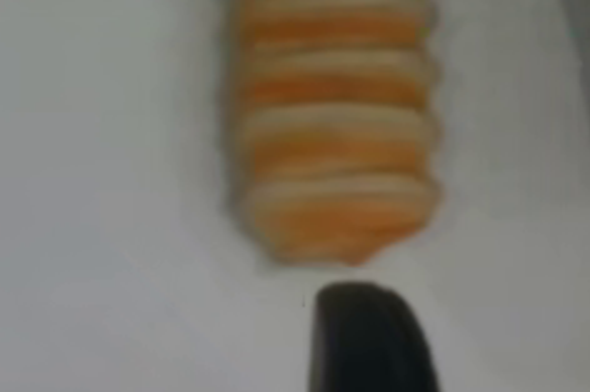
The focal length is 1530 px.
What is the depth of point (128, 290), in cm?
46.7
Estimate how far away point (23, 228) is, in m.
0.47
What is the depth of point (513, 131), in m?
0.49
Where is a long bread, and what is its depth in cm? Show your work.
Location: (333, 28)
Edge pixels: (226, 31), (431, 31)
Size in the image = 431 - 226 = 205 px
True size ≈ 6.2 cm
Depth = focal length * true size / size in the image = 1530 * 6.2 / 205 = 46.3 cm
